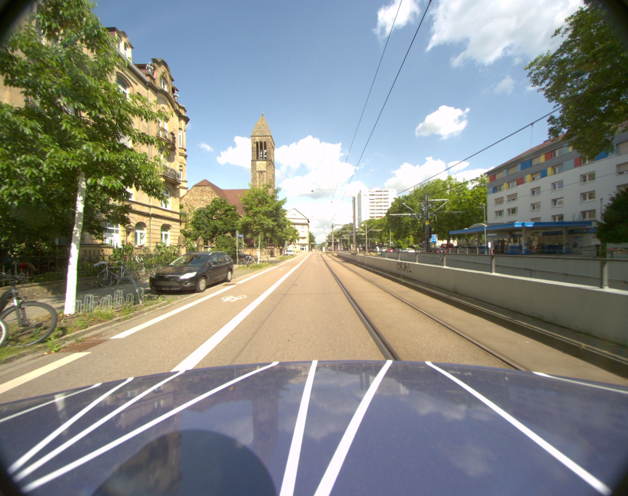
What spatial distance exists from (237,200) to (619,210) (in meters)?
69.6

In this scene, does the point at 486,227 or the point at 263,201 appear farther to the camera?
the point at 486,227

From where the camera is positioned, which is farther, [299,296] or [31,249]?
[31,249]

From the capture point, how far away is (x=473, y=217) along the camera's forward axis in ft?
186

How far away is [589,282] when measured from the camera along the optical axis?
31.9ft

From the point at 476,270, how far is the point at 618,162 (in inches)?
1349

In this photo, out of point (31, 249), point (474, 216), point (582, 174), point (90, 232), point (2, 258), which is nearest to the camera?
point (2, 258)

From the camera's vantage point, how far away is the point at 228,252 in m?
23.3

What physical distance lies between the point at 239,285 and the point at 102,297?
4846 millimetres

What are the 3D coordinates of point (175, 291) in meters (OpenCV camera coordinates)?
(-4.93, 1.46, 7.78)

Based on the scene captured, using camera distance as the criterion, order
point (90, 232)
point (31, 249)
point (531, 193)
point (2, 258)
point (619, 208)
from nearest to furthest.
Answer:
point (2, 258), point (90, 232), point (31, 249), point (619, 208), point (531, 193)

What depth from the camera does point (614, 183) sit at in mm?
30086

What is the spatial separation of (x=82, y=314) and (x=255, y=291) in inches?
195

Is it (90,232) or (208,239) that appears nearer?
(90,232)

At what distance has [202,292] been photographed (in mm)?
8509

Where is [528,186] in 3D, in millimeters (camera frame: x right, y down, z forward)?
(40942, -12214, 42306)

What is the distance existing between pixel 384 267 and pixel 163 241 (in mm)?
20620

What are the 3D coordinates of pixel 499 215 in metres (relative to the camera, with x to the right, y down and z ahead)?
(41.33, -7.81, 49.52)

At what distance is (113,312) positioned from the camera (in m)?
5.71

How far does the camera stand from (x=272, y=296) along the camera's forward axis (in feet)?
26.5

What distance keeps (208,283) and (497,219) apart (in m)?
61.6

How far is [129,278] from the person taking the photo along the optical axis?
388 inches

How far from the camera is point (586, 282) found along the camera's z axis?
9.82 meters
